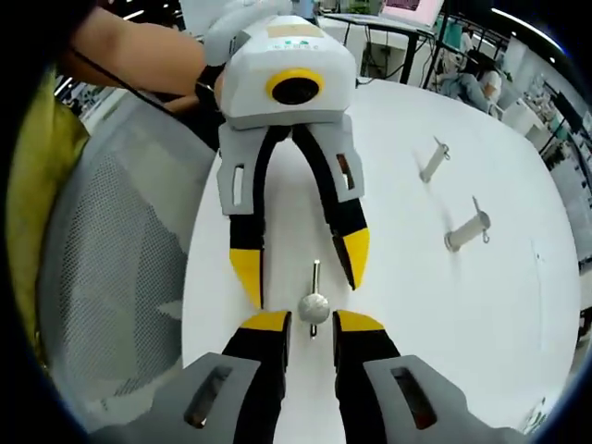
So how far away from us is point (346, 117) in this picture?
121 millimeters
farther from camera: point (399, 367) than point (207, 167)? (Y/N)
N
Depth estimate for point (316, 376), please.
140 millimeters
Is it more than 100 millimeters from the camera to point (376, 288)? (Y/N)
Y
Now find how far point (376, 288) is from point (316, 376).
103 millimeters
